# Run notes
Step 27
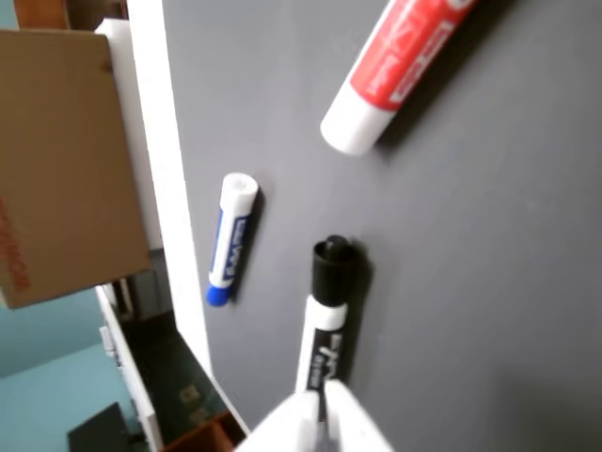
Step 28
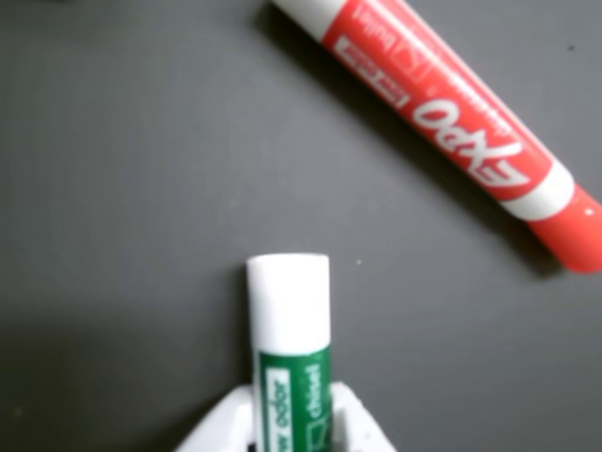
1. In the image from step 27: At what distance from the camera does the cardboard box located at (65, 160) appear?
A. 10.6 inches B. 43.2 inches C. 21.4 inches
C.
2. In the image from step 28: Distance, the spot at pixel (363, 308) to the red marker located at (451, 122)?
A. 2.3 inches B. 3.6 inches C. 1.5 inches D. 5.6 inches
A.
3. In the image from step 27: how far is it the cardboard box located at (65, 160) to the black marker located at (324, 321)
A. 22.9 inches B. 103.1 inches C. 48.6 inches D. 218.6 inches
A.
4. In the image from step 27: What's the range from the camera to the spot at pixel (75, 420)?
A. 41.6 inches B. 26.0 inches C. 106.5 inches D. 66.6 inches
C.
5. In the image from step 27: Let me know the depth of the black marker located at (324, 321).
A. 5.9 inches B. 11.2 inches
A.
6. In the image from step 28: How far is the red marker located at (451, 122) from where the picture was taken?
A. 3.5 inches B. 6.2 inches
A.
